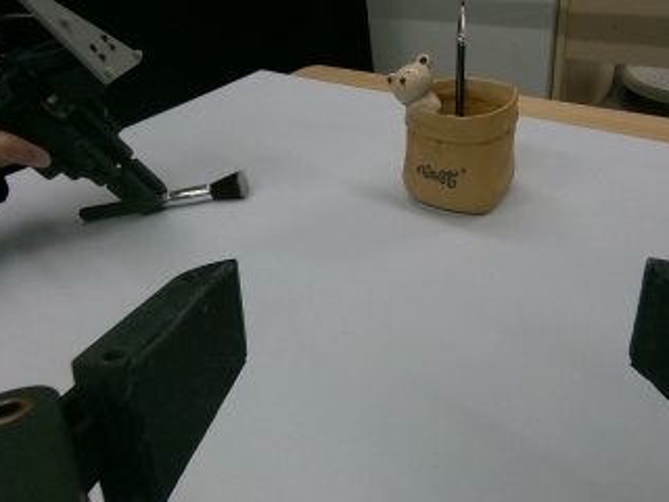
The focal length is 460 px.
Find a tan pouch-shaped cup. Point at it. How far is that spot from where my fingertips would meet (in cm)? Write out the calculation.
Where the fingertips would meet: pixel (432, 277), depth ~ 11.2 cm
Tan pouch-shaped cup: pixel (460, 147), depth ~ 30.0 cm
Ahead = object depth - fingertip depth = 30.0 - 11.2 = 18.8 cm
Right of the fingertips ~ 3.4 cm
Down from the fingertips ~ -7.5 cm
Straight-line distance = sqrt(ahead**2 + right**2 + down**2) = sqrt(18.8**2 + 3.4**2 + (-7.5)**2) = 20.5 cm
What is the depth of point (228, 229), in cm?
36.0
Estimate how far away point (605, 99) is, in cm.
190.0
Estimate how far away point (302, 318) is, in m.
0.274
